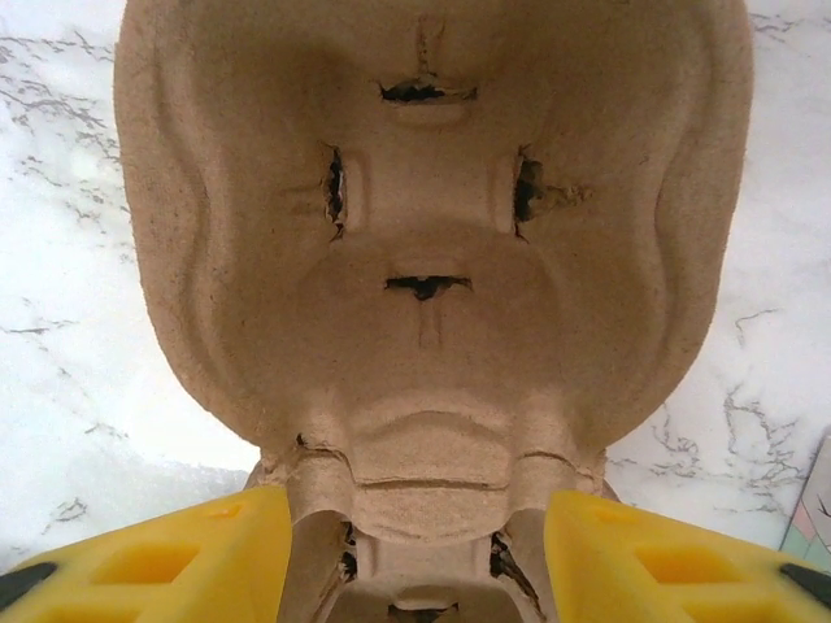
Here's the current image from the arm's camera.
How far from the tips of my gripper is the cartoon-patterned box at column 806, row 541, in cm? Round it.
19 cm
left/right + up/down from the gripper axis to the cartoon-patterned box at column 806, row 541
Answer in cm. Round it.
right 15 cm, down 9 cm
